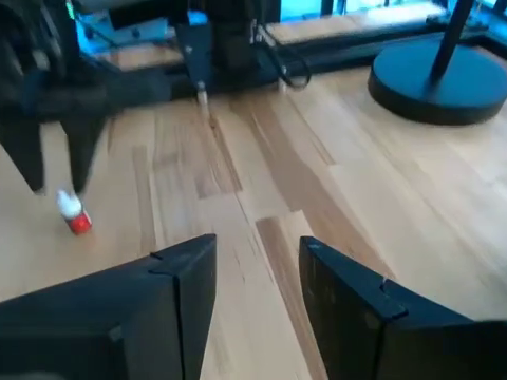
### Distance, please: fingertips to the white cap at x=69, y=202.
The gap is 22.7 centimetres.

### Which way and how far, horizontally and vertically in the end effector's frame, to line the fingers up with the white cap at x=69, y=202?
You'd move 14.4 centimetres to the left and 5.2 centimetres down.

